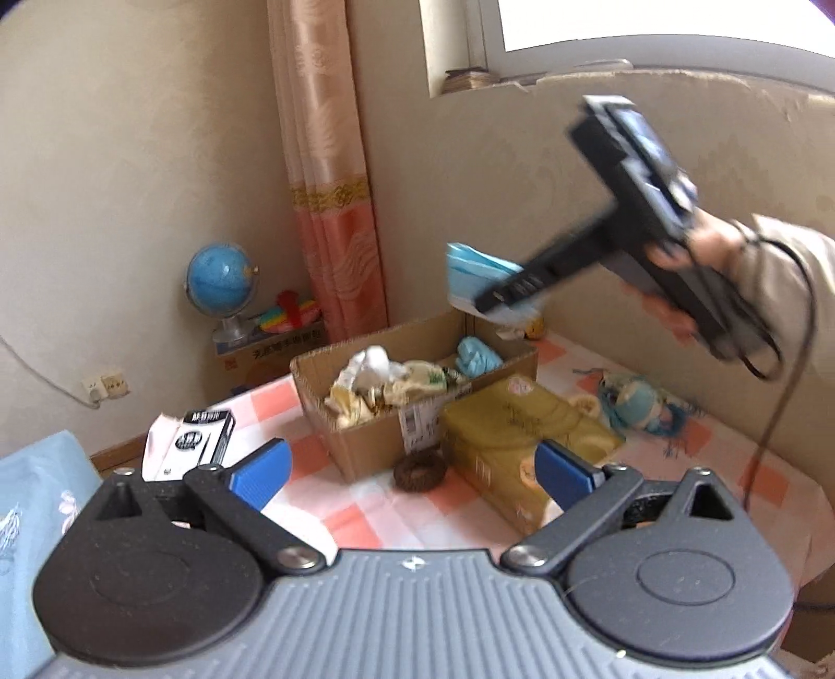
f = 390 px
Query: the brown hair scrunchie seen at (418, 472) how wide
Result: It's about 2.0 in across.
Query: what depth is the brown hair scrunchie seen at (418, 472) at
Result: Approximately 13.5 in.
